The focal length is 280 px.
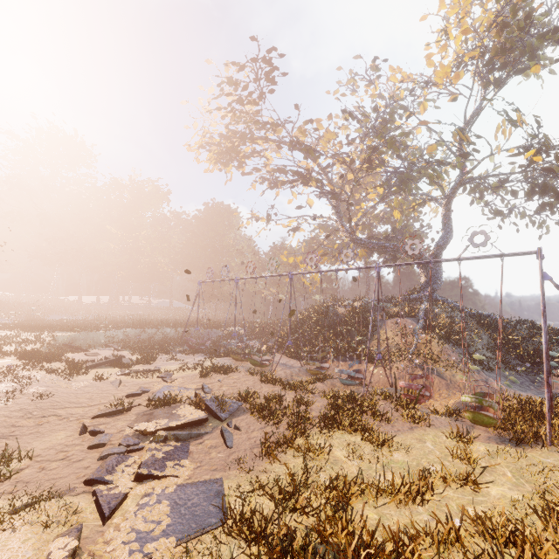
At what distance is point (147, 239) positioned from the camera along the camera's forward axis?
234 ft

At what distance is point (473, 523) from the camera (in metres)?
4.66

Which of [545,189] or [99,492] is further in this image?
[545,189]

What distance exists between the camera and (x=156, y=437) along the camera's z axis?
24.8 feet

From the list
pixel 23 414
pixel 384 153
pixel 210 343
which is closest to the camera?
pixel 23 414

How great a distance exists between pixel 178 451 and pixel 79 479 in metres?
2.11

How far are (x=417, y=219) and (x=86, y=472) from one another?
53.7 m

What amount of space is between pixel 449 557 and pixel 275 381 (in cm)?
1056

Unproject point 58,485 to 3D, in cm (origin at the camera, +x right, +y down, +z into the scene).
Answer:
(-468, 436, 593)

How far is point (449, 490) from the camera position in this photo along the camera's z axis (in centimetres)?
615

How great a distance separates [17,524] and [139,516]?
5.84 feet

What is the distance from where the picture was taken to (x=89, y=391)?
12.2m

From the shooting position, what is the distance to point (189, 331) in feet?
110

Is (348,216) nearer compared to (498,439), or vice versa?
(498,439)

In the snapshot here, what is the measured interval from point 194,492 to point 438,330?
60.3 feet

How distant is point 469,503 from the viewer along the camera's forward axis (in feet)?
18.9

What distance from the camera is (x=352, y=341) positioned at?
2164cm

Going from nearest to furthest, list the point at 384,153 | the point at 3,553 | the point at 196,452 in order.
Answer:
the point at 3,553, the point at 196,452, the point at 384,153

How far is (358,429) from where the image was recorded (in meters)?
8.86

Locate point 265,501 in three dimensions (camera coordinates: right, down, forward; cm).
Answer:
(-29, 445, 560)

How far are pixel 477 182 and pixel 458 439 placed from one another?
1107 inches

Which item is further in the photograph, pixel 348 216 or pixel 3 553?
pixel 348 216

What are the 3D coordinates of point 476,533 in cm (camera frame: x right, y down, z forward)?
(336, 432, 476)
